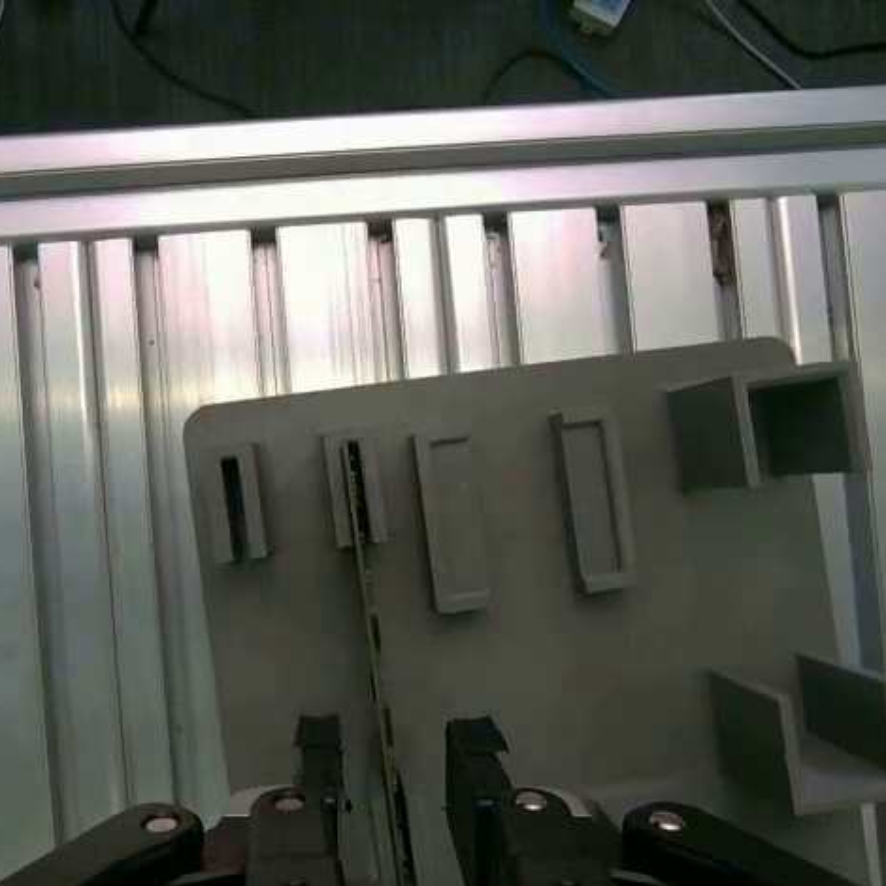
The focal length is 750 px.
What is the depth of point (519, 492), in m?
0.24
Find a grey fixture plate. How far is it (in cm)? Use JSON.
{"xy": [590, 679], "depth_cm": 24.3}
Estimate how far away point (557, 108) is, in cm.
25.6
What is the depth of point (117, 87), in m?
1.08
